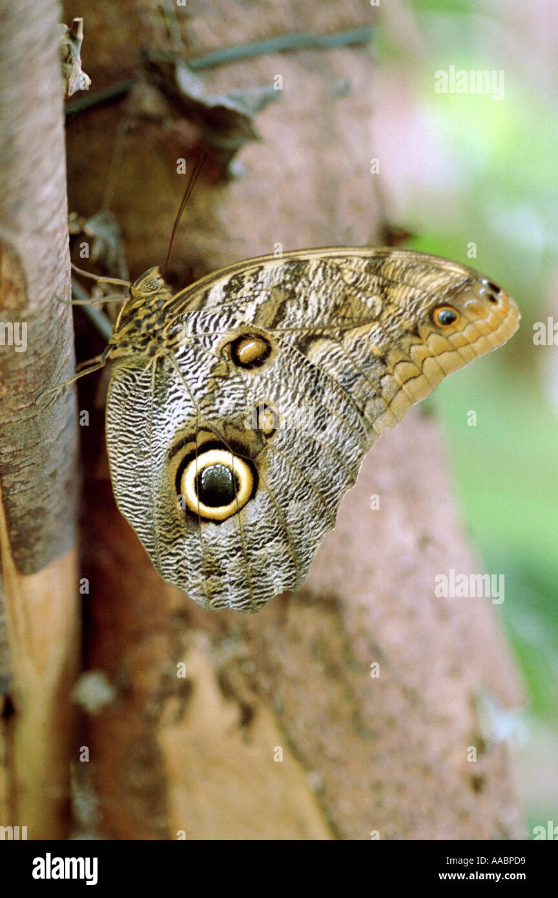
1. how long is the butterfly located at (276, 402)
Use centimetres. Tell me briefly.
Looks like 8.6 centimetres.
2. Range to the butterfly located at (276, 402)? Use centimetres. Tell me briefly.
That's 21.1 centimetres.
